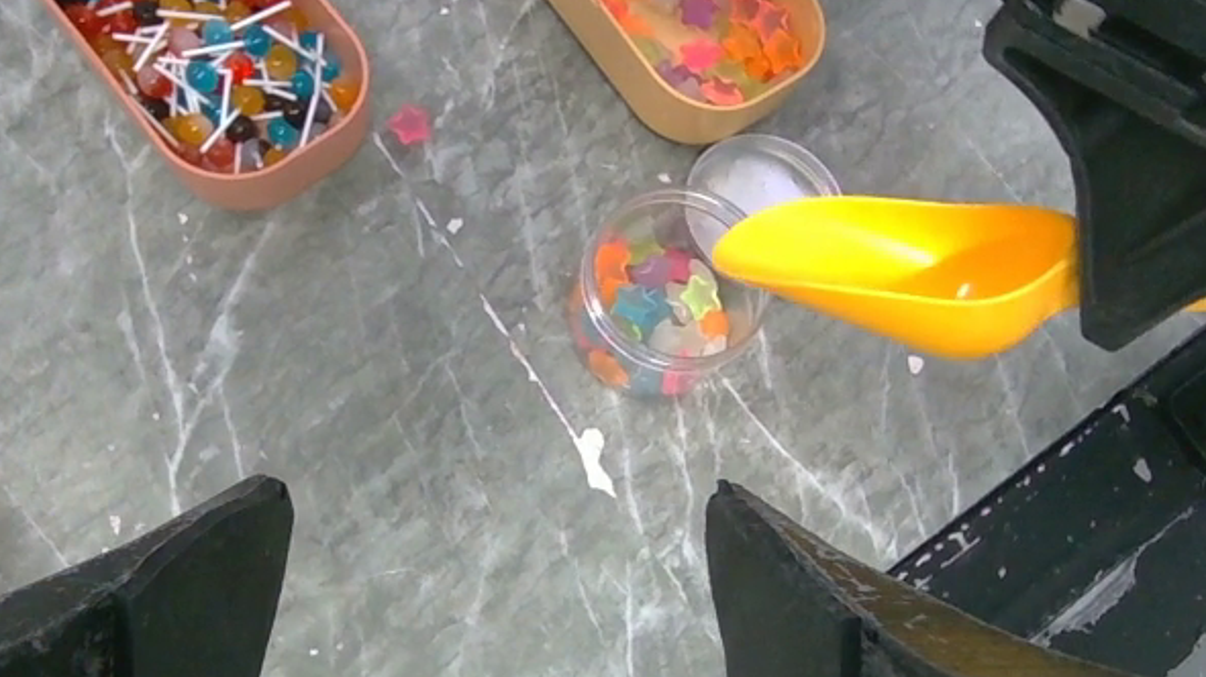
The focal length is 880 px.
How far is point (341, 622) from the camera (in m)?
0.382
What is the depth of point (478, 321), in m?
0.423
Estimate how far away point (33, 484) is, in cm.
37.8
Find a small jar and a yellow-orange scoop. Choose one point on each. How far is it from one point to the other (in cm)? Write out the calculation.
Small jar: at (662, 319), depth ≈ 42.1 cm
Yellow-orange scoop: at (943, 274), depth ≈ 29.6 cm
Difference in the image plane ≈ 7.7 cm
Depth difference = 42.1 - 29.6 = 12.5 cm
Total distance = √(difference in the image plane² + depth difference²) = √(7.7² + 12.5²) = 14.7 cm
